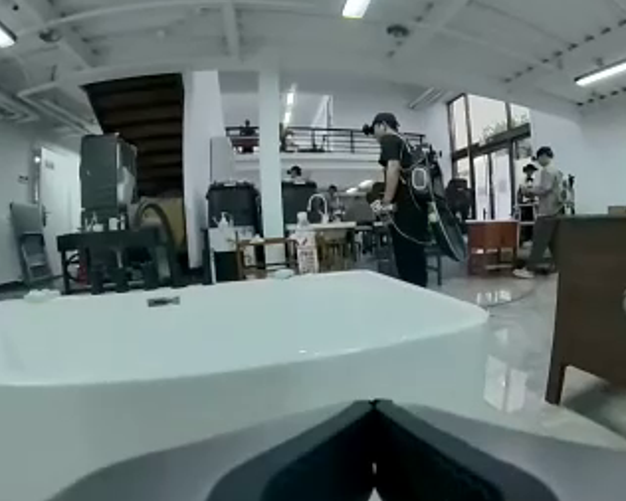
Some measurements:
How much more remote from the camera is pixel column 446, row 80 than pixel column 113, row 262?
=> 0.50 m
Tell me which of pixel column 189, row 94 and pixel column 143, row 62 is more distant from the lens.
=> pixel column 189, row 94
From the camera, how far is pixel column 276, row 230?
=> 3.02 m
